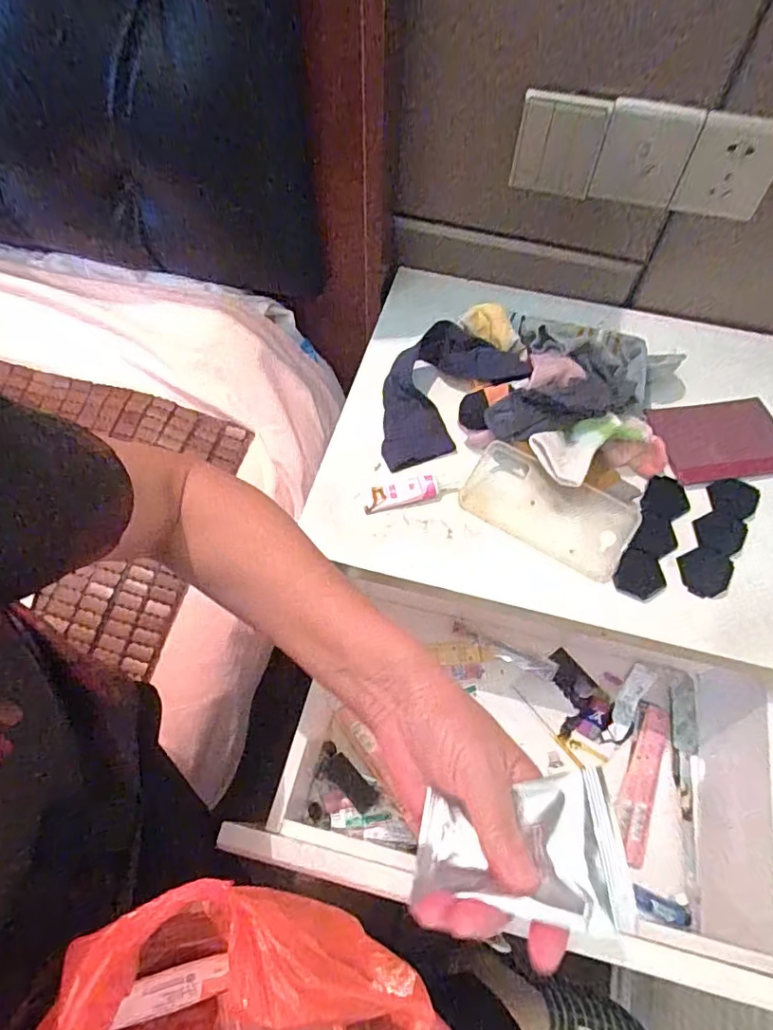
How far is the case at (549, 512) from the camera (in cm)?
53.9
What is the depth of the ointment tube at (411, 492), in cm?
54.3
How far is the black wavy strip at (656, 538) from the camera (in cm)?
53.2
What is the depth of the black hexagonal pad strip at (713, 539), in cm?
53.2
